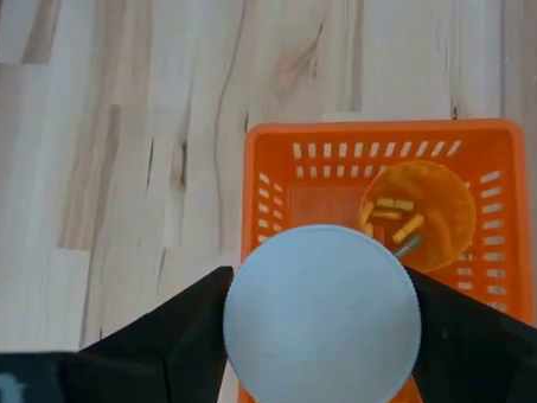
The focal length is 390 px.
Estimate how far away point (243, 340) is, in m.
0.084
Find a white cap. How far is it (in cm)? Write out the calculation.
Pixel: (321, 315)
Endpoints: (224, 325), (420, 325)
Size in pixels = 420 - 224 = 196 px
Real size ≈ 4.4 cm
Distance = focal length * real size / size in pixels = 390 * 4.4 / 196 = 8.8 cm
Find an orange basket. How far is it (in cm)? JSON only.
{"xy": [314, 164], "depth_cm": 18.6}
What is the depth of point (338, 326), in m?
0.084
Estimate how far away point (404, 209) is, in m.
0.200
